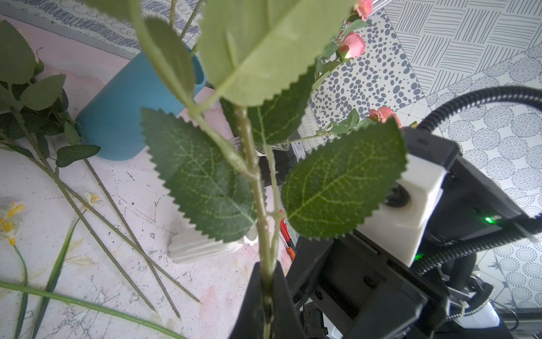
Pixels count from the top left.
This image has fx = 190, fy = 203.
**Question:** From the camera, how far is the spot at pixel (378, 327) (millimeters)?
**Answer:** 101

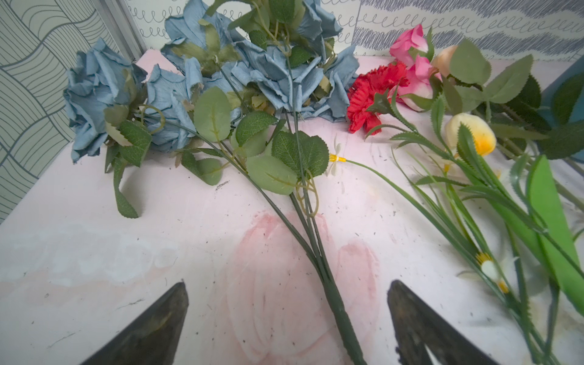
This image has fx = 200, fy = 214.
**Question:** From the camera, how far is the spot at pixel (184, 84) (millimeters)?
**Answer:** 200

